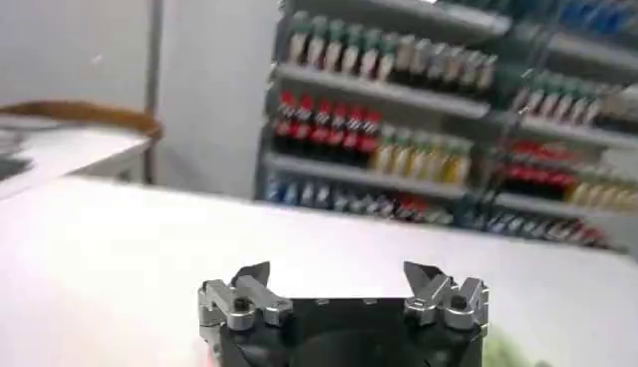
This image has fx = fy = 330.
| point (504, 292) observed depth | 46 cm. |
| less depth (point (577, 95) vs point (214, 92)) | Point (577, 95). |
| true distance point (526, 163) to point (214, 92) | 159 cm. |
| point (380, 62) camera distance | 131 cm. |
